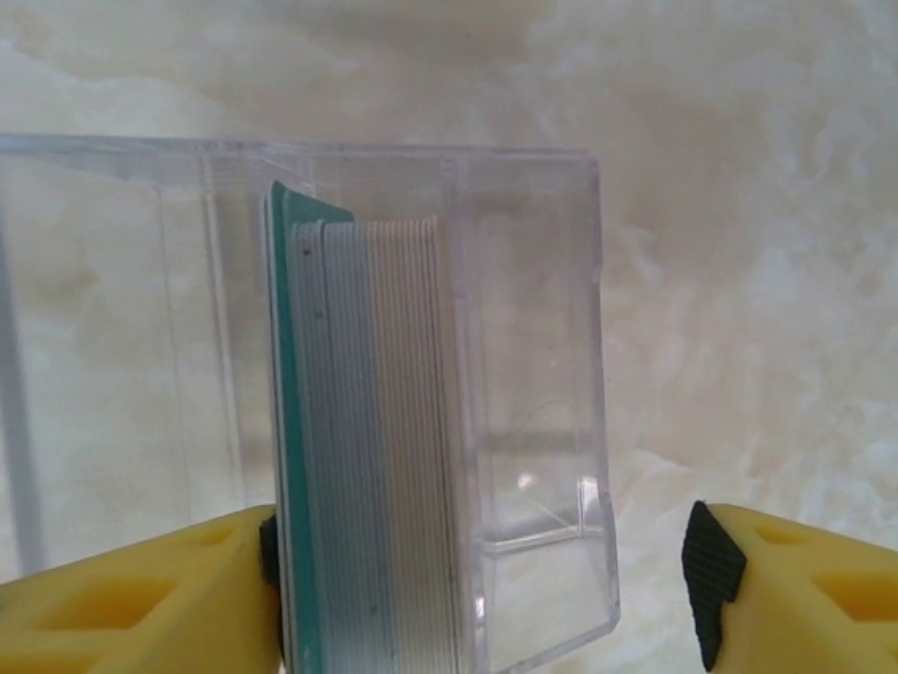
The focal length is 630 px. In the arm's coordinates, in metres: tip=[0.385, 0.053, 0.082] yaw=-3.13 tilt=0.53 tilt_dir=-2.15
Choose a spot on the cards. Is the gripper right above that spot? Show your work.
Cards: pixel (373, 437)
Where the gripper would land: (406, 428)
Offset right in the picture ~ -0.018 m
Offset up in the picture ~ 0.016 m
Picture right, in the arm's axes = (cos(yaw), sin(yaw)) = (cos(-3.13), sin(-3.13)) = (-1.000, -0.012)
Picture up, in the arm's axes = (-sin(yaw), cos(yaw)) = (0.012, -1.000)
Move = offset right * picture right + offset up * picture up = -0.018 * (-1.000, -0.012) + 0.016 * (0.012, -1.000) = (0.018, -0.016) m
New position = tip + move = (0.385, 0.053) + (0.018, -0.016) = (0.403, 0.037) m
Distance to move = sqrt(0.018**2 + (-0.016)**2) = 0.024 m
Lined up (within 0.02 m)? 0.024 >= 0.02, so no
